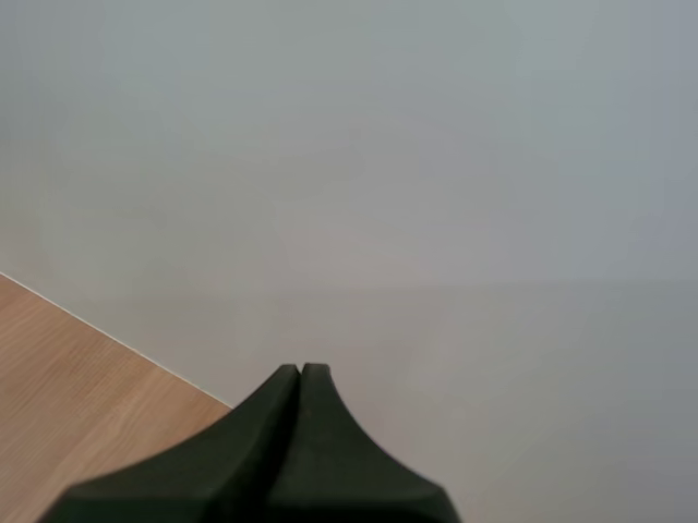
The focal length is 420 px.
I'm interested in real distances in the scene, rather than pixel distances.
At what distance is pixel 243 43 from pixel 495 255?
0.17 metres

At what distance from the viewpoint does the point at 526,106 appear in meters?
0.18

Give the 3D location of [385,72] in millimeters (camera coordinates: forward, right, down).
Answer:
(197, 16, -91)

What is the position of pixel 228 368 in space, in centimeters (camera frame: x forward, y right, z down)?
(44.5, -13.0, 10.9)

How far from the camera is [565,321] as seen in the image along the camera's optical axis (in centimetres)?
24.8

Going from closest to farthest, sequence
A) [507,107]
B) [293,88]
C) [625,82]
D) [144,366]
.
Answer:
1. [625,82]
2. [507,107]
3. [293,88]
4. [144,366]

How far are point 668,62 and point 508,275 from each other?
0.12 metres

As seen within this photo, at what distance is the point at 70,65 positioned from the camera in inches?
10.56

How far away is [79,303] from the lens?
498mm

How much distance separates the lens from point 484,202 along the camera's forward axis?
0.22m

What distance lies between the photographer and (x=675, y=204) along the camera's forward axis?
18.5cm

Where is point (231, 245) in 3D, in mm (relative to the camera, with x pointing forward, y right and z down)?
(323, -91, -15)

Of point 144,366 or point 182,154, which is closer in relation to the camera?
point 182,154

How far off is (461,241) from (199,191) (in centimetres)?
18.4

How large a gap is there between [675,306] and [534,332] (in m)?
0.07

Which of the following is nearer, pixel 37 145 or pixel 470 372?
pixel 470 372

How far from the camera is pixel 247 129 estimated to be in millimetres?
248

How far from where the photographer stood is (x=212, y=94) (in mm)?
241

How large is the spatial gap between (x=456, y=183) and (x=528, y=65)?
0.07 metres

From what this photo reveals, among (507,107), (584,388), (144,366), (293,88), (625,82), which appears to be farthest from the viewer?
(144,366)

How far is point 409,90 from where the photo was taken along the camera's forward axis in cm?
19.8

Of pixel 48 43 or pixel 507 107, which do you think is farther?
pixel 48 43

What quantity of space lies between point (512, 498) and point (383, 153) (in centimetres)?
34.1
